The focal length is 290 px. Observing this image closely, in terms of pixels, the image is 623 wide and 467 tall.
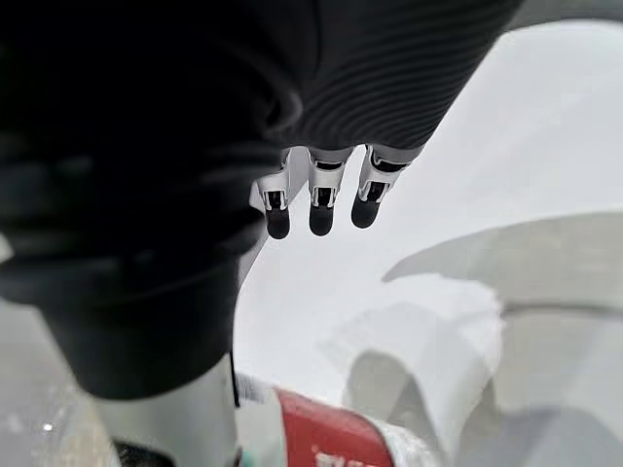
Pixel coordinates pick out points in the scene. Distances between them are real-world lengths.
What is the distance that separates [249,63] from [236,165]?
17mm

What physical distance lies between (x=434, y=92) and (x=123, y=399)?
9.4cm

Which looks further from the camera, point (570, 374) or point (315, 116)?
point (570, 374)

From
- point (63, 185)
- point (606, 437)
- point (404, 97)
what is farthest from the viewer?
point (606, 437)

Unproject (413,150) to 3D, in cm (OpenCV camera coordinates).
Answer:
(3.4, -2.9, 8.9)

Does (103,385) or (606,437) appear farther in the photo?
(606,437)

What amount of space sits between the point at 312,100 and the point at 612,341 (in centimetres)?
20.5

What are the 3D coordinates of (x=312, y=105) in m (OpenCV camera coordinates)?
(0.002, -0.030, 0.062)

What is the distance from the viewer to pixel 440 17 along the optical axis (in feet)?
0.157

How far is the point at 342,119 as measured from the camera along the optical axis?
6.8cm

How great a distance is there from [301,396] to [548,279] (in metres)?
0.185

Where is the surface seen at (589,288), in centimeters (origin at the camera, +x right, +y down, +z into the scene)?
(16.4, 2.4, 16.5)

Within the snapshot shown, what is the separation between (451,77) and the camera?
6.1 centimetres

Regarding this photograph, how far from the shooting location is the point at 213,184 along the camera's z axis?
5.3 cm

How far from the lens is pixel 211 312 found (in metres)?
0.062

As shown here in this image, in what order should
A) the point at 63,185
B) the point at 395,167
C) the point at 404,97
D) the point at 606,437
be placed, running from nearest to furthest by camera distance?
1. the point at 63,185
2. the point at 404,97
3. the point at 395,167
4. the point at 606,437

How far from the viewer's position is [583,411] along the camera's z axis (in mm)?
152

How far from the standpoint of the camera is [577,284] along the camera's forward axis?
0.554ft

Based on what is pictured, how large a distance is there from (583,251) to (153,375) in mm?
226

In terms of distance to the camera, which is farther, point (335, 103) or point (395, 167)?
point (395, 167)

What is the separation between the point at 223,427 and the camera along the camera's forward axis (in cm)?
7.3

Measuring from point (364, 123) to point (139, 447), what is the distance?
92 millimetres

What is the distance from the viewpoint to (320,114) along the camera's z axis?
0.066 m
